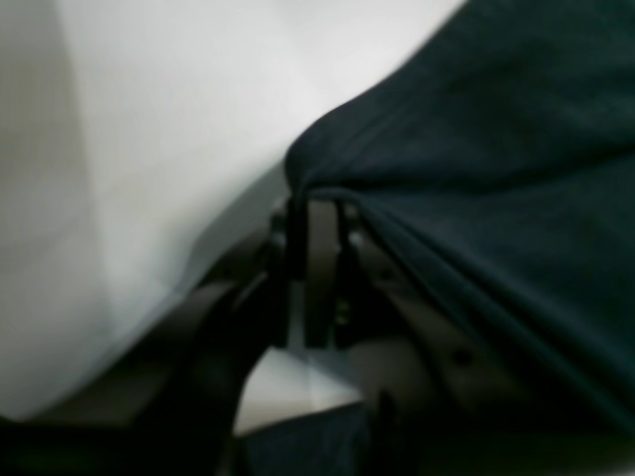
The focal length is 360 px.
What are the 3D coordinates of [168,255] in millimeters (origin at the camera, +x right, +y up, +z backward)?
(-66, -8, -157)

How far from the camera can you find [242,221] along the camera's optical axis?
0.544 ft

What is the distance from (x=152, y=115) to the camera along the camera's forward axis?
0.513 ft

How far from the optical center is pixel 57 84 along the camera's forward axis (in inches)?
5.75

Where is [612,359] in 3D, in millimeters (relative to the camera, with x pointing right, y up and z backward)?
(164, -67, -202)

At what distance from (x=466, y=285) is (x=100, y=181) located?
17.3 centimetres

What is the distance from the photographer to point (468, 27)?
194mm

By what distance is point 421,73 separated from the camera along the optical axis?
0.608 feet

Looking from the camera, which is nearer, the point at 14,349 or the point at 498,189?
the point at 14,349

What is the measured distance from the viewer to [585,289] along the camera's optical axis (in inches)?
7.93

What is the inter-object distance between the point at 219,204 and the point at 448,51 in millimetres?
142

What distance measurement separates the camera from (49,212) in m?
0.14

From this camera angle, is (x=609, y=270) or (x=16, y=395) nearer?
(x=16, y=395)

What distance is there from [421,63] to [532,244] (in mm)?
111

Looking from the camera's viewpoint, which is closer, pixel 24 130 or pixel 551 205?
pixel 24 130

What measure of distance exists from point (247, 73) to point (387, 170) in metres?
0.08

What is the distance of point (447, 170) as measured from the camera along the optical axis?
179 millimetres

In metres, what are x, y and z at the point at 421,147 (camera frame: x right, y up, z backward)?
(0.050, 0.044, -0.176)

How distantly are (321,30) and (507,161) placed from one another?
0.12 meters

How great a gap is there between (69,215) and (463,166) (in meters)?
0.18

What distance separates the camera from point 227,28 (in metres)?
0.17
